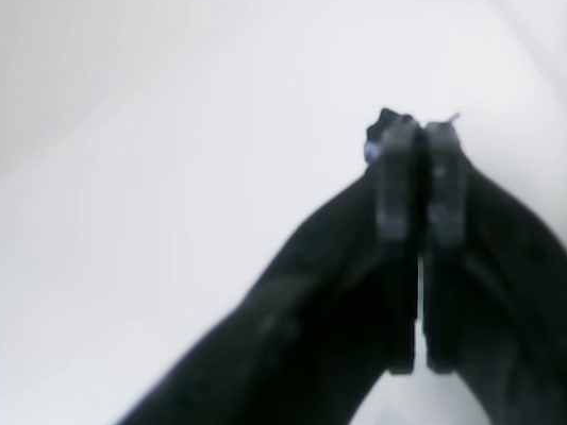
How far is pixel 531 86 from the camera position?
0.183 m

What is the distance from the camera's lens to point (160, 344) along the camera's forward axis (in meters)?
0.250

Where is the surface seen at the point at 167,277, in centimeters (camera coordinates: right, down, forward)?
(-4.5, 2.7, 25.8)

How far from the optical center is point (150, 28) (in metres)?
0.315

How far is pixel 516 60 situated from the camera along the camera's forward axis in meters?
0.189

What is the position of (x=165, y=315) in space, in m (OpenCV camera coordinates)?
(-0.045, 0.041, 0.253)

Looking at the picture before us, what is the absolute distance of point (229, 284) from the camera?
23.7 cm

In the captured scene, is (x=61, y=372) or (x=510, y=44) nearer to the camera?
(x=510, y=44)

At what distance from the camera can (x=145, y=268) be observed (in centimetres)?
26.8

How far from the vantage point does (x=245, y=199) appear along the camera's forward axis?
0.245m

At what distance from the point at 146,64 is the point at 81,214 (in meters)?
0.079

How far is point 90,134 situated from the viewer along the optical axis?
31.7cm

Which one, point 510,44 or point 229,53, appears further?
point 229,53

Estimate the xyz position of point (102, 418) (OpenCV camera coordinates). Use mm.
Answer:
(-69, 82, 257)

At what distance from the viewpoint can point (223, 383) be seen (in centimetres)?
6.7

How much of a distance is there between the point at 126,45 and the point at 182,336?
16.1 cm

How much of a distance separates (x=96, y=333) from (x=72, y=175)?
0.085m

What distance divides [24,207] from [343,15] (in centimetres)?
19.2

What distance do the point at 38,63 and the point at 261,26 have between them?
6.16 inches

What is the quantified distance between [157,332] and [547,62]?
18.3 centimetres
